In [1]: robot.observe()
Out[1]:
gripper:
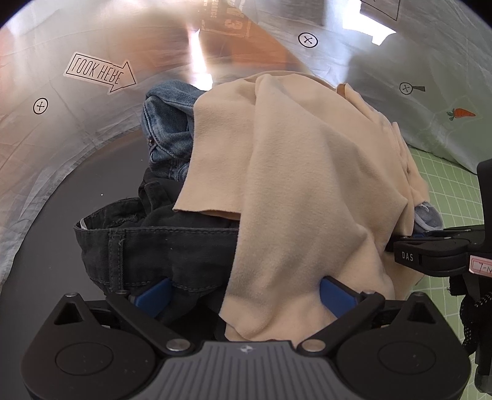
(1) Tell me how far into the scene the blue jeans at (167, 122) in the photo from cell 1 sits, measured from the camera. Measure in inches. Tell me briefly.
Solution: I'd estimate 8.0 inches.
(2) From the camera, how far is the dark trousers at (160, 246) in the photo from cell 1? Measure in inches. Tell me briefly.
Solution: It's about 5.0 inches away.
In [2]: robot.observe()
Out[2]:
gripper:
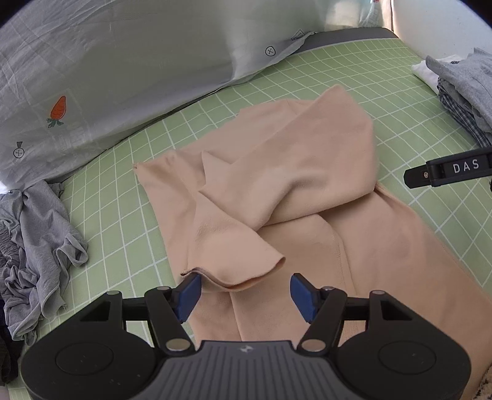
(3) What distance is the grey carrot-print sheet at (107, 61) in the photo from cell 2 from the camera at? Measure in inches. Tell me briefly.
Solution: About 9.3 inches from the camera.
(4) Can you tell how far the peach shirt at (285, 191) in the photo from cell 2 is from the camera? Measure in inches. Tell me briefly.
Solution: I'd say 8.3 inches.
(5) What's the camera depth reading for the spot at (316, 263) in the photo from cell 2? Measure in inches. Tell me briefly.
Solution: Estimated at 7.9 inches.
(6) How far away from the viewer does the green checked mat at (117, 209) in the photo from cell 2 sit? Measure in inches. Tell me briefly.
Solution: About 12.0 inches.
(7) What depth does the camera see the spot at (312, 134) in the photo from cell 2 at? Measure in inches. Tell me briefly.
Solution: It's roughly 9.2 inches from the lens.
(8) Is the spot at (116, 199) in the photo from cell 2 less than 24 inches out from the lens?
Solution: Yes
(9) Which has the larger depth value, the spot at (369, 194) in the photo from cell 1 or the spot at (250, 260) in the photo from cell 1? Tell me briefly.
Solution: the spot at (369, 194) in the photo from cell 1
